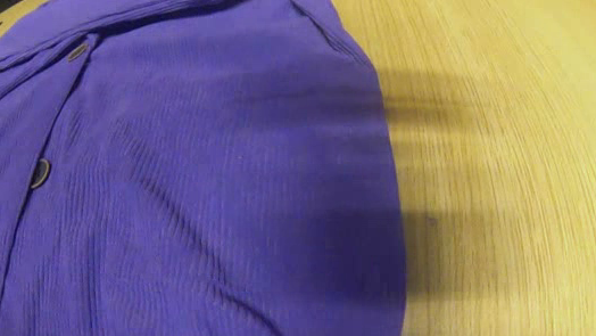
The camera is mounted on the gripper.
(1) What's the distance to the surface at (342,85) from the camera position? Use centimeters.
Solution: 19.1
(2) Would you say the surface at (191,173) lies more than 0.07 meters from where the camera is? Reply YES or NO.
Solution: YES
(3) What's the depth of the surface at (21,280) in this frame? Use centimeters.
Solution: 14.2
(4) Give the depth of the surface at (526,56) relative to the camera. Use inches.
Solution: 8.6
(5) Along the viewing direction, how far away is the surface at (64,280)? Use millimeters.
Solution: 140
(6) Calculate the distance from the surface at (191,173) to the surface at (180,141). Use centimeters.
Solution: 2.3
